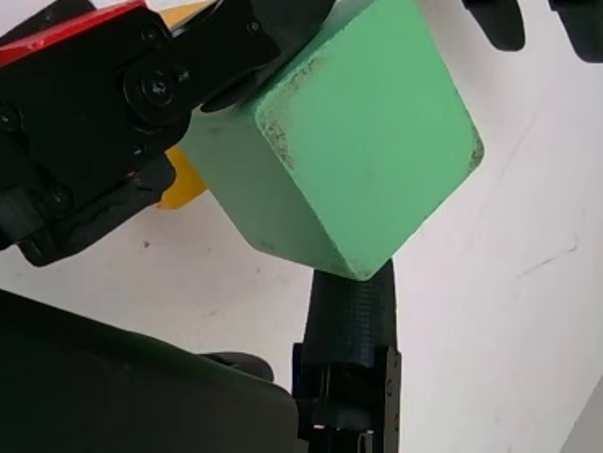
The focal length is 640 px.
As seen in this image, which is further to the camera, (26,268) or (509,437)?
(509,437)

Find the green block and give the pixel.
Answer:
(361,150)

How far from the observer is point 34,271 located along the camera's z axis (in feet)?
0.86

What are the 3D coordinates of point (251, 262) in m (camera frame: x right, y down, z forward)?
(-0.028, 0.019, 0.346)

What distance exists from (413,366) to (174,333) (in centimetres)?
21.1

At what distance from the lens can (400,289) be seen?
0.44 meters

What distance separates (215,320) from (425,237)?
0.18 m

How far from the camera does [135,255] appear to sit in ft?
0.97

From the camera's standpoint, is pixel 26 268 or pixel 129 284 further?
pixel 129 284

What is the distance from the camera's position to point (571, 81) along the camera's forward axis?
0.56 meters

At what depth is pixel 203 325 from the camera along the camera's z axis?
13.01 inches

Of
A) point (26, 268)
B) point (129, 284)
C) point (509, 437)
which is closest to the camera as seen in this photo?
point (26, 268)

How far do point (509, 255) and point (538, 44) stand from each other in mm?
168

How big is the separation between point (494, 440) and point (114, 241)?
16.31 inches

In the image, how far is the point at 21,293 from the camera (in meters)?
0.26

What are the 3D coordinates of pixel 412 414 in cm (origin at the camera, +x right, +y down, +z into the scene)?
(8.0, 13.8, 47.5)

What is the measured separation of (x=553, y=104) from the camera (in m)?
0.55

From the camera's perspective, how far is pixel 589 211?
0.62 m
